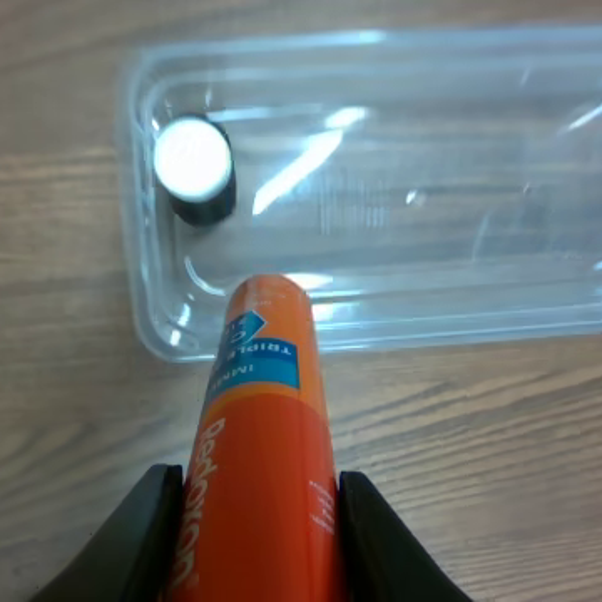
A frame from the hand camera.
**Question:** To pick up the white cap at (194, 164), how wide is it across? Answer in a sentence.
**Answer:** From the image, the width of the white cap at (194, 164) is estimated at 2.9 centimetres.

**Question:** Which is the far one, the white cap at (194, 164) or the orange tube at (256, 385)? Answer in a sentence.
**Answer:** From the camera's viewpoint, the farther of the white cap at (194, 164) and the orange tube at (256, 385) is the white cap.

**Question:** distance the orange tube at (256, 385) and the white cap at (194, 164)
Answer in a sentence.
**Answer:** Measured point to point, the orange tube at (256, 385) and the white cap at (194, 164) are 12.5 centimetres apart.

